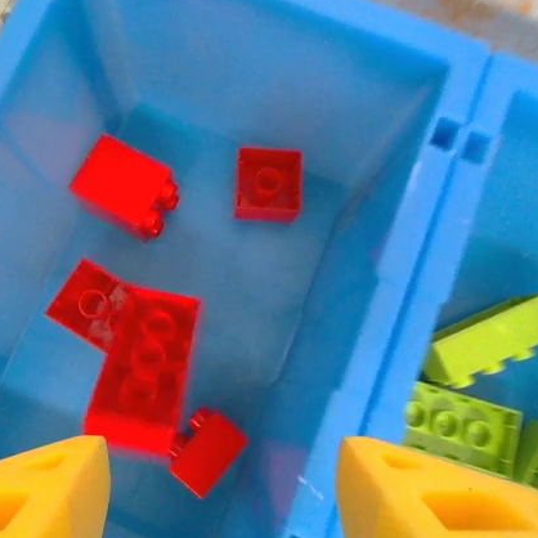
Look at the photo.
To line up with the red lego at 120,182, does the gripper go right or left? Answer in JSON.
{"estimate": "left"}
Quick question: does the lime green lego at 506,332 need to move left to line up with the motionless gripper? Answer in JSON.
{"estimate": true}
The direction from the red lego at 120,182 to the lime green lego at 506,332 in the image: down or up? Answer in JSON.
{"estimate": "down"}
